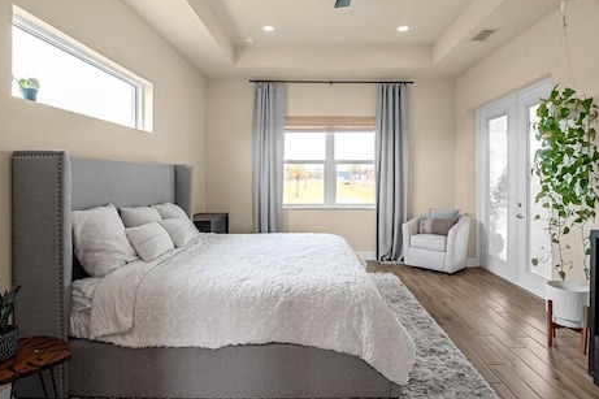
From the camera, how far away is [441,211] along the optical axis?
16.6 feet

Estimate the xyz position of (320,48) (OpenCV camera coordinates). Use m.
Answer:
(0.27, -1.95, 4.71)

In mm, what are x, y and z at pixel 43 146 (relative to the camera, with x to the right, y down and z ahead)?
(-1514, -321, 2257)

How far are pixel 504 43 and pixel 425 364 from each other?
3.38m

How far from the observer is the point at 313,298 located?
6.76 ft

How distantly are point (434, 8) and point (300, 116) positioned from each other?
2329 millimetres

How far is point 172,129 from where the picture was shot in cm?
425

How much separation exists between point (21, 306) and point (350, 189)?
422 cm

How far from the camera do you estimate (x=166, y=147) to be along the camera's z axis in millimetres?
4133

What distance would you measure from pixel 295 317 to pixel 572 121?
2656 millimetres

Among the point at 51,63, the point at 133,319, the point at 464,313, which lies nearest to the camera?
the point at 133,319

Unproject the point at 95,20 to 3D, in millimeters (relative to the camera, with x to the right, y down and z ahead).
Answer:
(-1478, -1307, 2698)

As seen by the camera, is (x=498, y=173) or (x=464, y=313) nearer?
(x=464, y=313)

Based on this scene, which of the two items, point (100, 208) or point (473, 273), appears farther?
point (473, 273)

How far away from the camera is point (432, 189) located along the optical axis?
5.42 meters

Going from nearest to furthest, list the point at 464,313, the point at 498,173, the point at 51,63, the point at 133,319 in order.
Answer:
the point at 133,319, the point at 51,63, the point at 464,313, the point at 498,173

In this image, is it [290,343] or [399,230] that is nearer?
[290,343]

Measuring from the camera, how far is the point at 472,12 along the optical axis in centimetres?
348

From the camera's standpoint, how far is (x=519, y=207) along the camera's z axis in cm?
414

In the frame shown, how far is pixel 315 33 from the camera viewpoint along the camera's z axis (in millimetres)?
4289

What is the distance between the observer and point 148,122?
377 centimetres

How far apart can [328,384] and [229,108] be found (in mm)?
4224

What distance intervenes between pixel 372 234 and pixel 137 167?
343 centimetres
